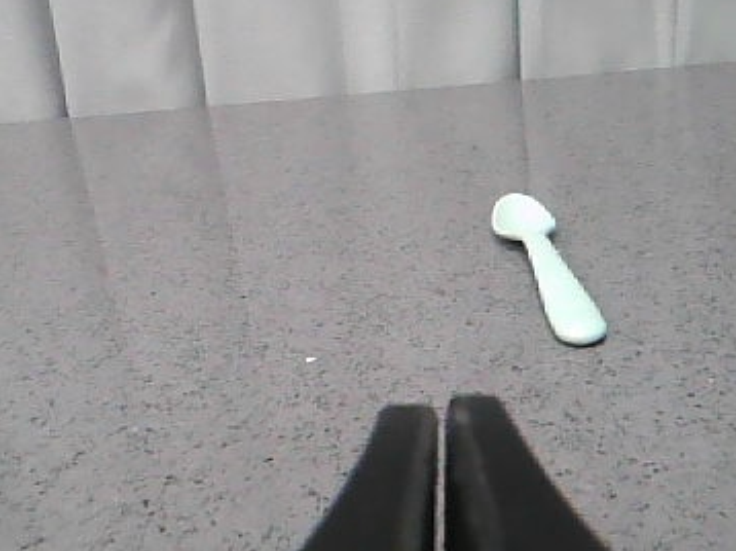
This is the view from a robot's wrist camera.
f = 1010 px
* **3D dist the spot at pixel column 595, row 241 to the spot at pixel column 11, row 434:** 11.2 inches
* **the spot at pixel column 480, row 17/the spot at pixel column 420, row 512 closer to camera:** the spot at pixel column 420, row 512
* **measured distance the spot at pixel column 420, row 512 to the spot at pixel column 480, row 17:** 31.7 inches
